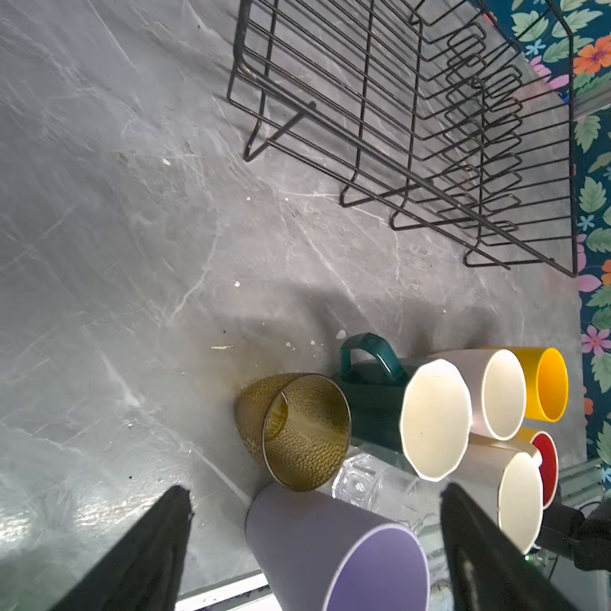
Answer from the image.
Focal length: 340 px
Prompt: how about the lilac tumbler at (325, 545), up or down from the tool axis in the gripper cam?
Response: Down

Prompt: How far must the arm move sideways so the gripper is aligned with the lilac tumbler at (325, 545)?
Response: 0.6 centimetres right

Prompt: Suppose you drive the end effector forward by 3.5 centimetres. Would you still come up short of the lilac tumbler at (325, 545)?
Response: Yes

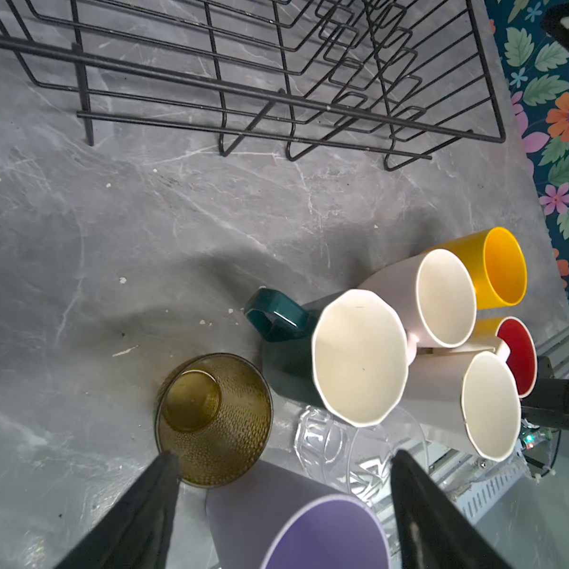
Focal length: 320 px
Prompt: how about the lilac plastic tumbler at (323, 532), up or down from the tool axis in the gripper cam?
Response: Down

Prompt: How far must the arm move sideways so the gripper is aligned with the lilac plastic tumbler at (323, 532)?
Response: 2.7 centimetres right

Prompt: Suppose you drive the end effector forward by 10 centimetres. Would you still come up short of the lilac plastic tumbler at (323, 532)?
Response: No

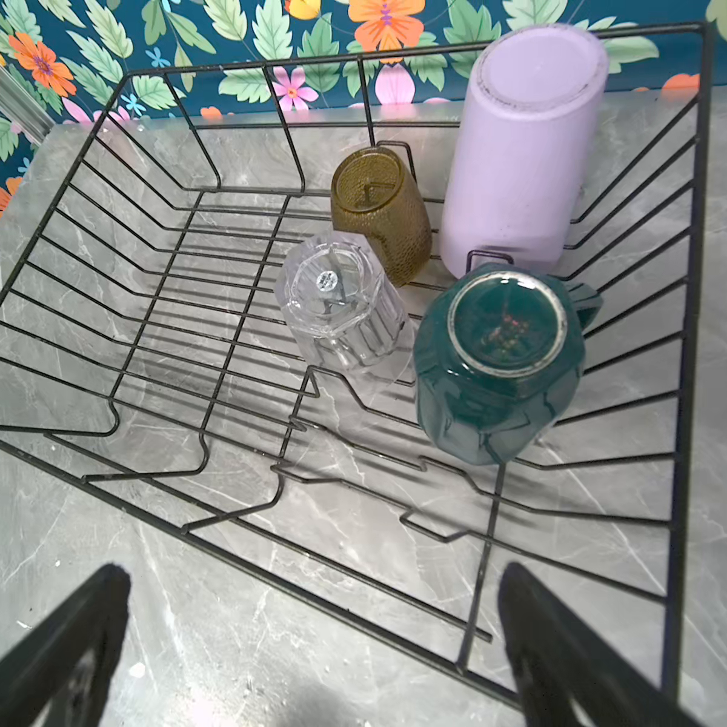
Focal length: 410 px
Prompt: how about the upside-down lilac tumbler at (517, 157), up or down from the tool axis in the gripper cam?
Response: Up

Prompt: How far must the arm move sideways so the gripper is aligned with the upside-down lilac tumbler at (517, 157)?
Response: 10.7 centimetres right

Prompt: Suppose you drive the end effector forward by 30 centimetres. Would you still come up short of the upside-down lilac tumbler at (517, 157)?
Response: No

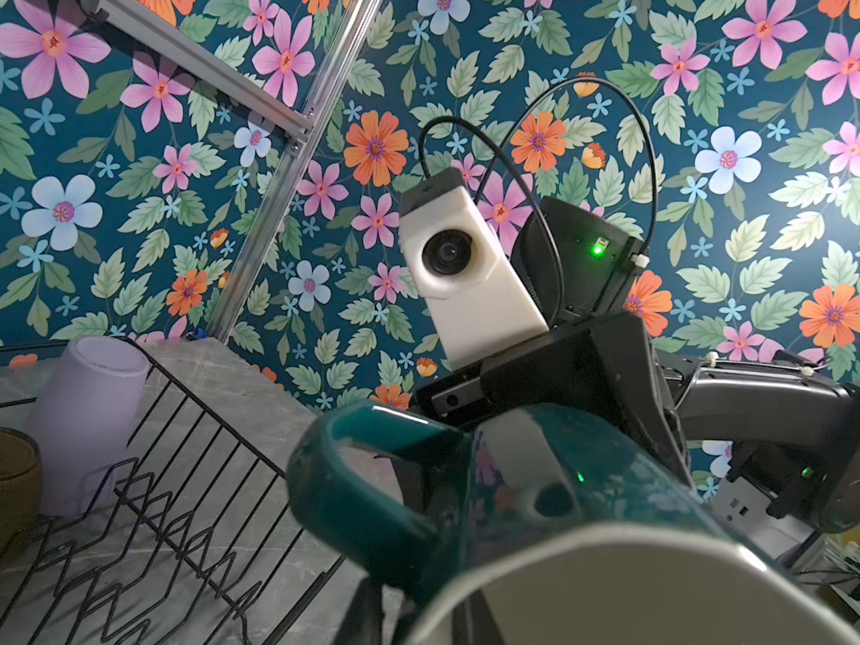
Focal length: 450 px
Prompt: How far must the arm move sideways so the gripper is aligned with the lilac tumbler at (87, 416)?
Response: 26.9 centimetres left

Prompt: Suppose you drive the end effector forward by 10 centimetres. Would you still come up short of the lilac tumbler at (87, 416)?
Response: Yes

